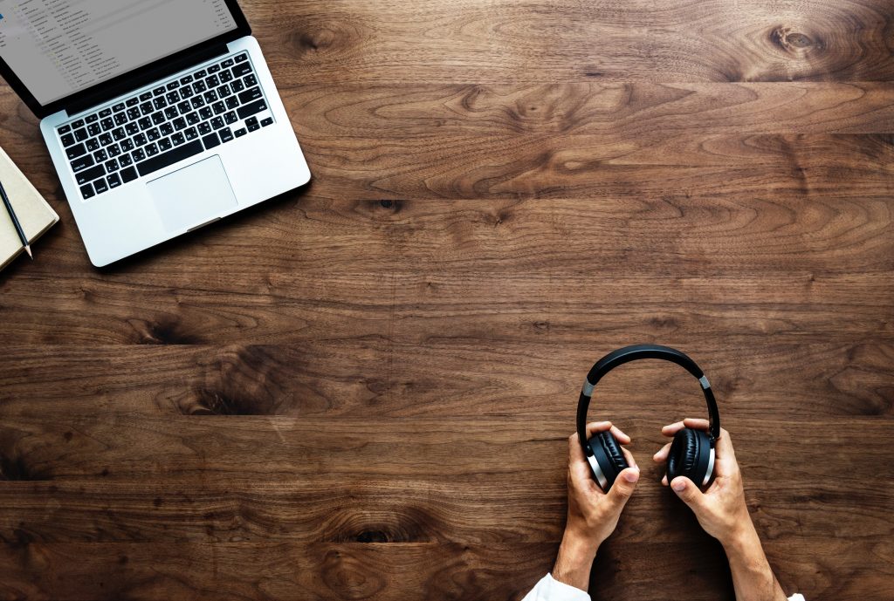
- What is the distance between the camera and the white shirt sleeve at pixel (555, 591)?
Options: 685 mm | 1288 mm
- 1288 mm
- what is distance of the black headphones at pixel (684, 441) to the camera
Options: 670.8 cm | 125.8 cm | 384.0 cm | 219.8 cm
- 125.8 cm
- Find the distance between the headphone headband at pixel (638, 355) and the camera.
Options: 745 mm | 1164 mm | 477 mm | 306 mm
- 1164 mm
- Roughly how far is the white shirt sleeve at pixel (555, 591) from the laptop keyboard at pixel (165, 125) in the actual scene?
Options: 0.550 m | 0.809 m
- 0.809 m
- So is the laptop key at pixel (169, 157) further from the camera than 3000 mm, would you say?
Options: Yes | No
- No
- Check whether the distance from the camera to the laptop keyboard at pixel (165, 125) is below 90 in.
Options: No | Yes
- Yes
